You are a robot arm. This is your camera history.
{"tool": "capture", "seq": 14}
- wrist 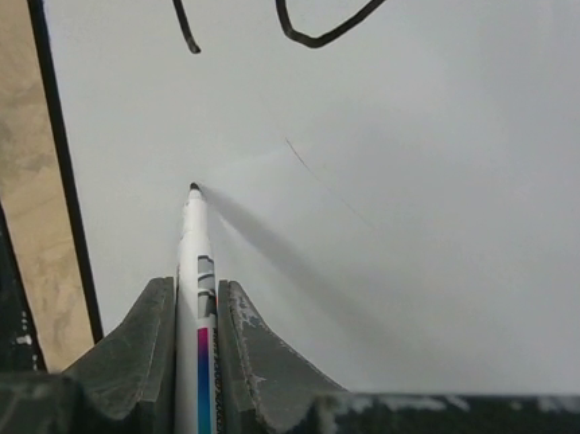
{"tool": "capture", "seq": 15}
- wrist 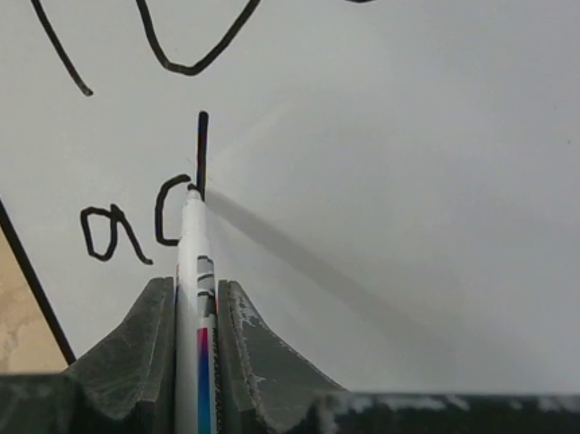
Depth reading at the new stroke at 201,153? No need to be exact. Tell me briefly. Depth: 18 centimetres.
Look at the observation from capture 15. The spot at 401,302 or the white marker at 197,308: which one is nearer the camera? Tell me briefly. The white marker at 197,308, it seems.
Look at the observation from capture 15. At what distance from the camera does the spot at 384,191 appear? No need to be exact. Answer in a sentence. The depth is 18 centimetres.
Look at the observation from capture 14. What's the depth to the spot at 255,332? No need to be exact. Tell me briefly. Looks like 11 centimetres.
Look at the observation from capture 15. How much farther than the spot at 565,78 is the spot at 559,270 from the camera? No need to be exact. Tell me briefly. Looks like 3 centimetres.
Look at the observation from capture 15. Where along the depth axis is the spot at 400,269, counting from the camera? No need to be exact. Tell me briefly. Somewhere near 20 centimetres.
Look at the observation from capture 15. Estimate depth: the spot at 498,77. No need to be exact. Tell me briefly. Close to 16 centimetres.
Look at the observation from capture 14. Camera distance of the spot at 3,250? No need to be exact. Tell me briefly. 38 centimetres, roughly.
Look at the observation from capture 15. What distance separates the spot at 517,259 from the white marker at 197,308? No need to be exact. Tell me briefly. Straight line: 11 centimetres.
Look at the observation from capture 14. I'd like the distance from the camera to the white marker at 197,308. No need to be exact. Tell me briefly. Maybe 12 centimetres.
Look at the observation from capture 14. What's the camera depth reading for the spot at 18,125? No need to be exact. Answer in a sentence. I'd estimate 41 centimetres.
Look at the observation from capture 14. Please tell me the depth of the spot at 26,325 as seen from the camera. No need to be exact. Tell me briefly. 35 centimetres.
